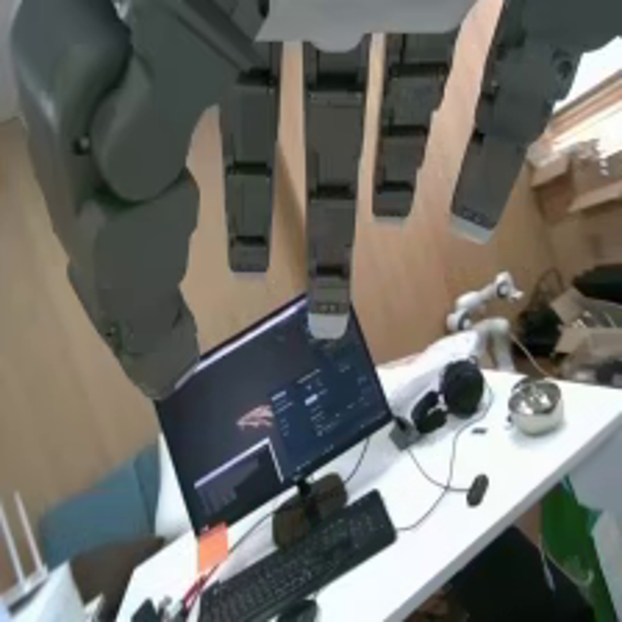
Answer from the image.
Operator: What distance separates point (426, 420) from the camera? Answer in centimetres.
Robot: 103.3 centimetres
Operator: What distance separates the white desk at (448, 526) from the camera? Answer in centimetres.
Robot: 72.4 centimetres
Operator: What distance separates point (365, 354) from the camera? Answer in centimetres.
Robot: 101.8 centimetres
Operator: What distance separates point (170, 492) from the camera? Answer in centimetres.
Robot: 200.8 centimetres
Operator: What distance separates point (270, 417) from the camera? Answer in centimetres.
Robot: 98.7 centimetres
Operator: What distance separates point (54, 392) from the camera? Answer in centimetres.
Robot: 241.9 centimetres
